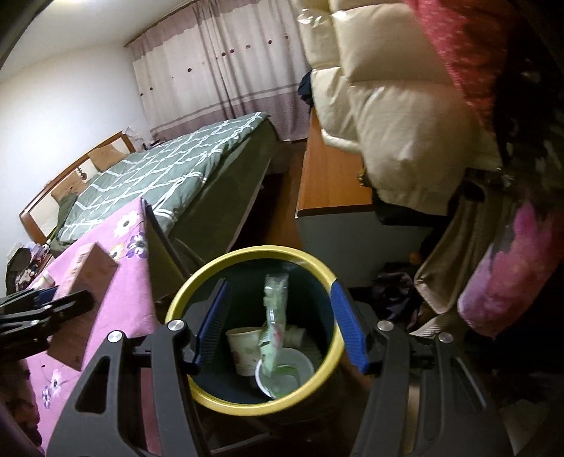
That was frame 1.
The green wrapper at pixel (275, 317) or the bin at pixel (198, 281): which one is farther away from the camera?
The bin.
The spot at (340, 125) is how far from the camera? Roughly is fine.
The camera is 10 in from the spot at (340, 125).
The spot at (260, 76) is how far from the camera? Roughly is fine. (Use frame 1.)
88 in, roughly.
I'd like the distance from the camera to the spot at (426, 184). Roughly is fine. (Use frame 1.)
It's roughly 6 in from the lens.
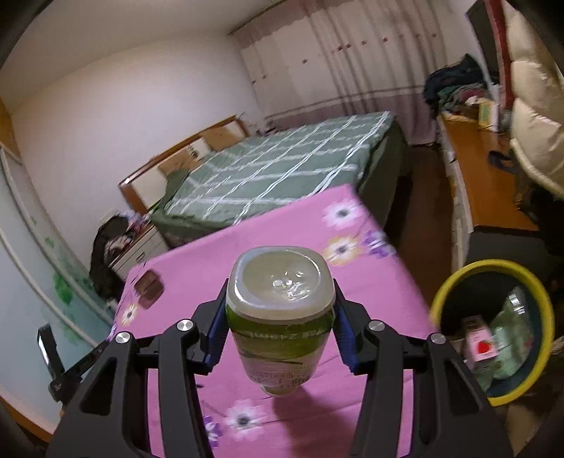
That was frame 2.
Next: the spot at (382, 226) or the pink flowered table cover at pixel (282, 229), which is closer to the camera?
the pink flowered table cover at pixel (282, 229)
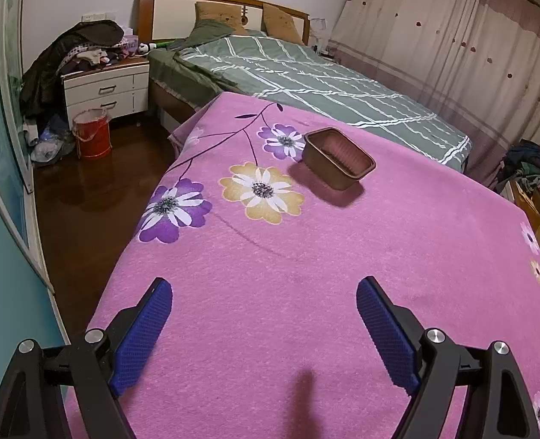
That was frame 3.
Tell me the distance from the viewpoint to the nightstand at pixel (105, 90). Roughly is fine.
49 in from the camera.
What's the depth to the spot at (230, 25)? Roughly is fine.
About 64 in.
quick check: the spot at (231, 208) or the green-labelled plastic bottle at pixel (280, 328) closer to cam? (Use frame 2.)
The green-labelled plastic bottle at pixel (280, 328).
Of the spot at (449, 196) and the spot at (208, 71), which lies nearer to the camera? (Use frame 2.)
That would be the spot at (449, 196).
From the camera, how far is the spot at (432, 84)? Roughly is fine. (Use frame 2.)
51 in from the camera.
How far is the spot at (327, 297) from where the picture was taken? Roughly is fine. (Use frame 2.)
The spot at (327, 297) sits about 3 in away.
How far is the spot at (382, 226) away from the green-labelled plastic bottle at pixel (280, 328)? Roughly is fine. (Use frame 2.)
44 in or so.
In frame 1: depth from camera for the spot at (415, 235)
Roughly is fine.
22 in, roughly.
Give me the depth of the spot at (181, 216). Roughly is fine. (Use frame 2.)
Around 57 in.
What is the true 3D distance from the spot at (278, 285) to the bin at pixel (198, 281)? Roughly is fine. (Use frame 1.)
Somewhere around 5 in.
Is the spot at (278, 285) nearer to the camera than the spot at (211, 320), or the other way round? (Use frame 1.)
Closer: the spot at (211, 320)
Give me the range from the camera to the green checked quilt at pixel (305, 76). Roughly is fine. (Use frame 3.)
That's 57 in.
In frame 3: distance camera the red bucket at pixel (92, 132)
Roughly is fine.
Around 46 in.
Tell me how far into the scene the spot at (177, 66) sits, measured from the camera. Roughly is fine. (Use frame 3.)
About 49 in.
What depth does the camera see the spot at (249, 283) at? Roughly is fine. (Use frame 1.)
About 13 in.
